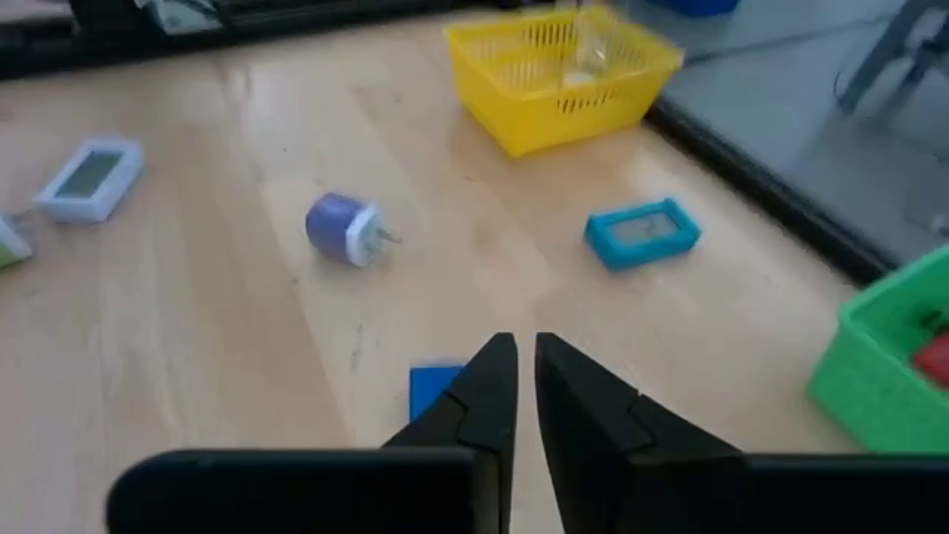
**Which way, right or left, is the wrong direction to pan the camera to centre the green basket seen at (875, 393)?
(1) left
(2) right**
(1)

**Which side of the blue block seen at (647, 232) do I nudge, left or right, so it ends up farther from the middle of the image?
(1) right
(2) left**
(2)

